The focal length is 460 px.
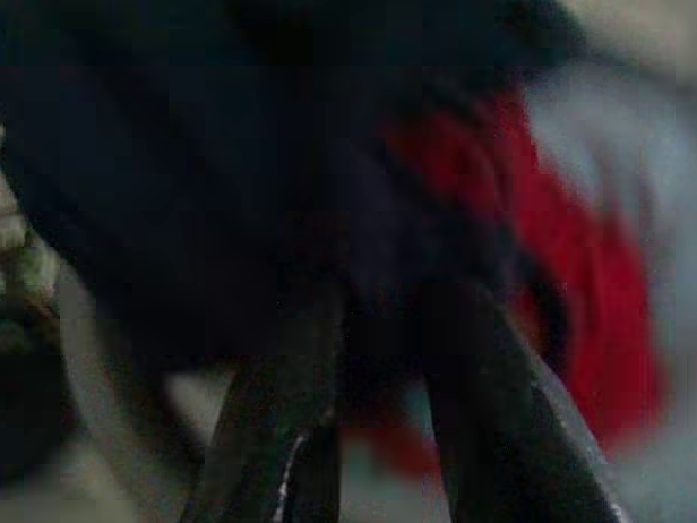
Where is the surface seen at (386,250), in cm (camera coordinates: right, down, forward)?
(0.7, -0.2, 8.8)

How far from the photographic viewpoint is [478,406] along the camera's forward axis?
6.1cm

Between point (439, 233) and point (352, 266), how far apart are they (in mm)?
21

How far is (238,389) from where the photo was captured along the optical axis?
0.064 m

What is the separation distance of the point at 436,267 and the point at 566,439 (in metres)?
0.041

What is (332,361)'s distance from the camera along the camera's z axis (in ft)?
0.214

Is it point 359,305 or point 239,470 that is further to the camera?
point 359,305

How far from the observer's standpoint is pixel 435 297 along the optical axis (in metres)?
0.079

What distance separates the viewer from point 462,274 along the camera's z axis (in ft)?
0.292

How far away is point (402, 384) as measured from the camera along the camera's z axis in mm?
87

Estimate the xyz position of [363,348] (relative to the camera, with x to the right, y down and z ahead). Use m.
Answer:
(0.003, 0.016, 0.084)

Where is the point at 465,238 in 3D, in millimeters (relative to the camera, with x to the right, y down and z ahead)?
(24, -5, 95)

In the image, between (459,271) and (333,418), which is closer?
(333,418)

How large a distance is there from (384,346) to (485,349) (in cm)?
2.3

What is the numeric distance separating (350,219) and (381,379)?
1.24 inches

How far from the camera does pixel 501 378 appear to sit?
0.203 ft

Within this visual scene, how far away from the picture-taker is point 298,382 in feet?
0.203

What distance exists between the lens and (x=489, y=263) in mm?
93
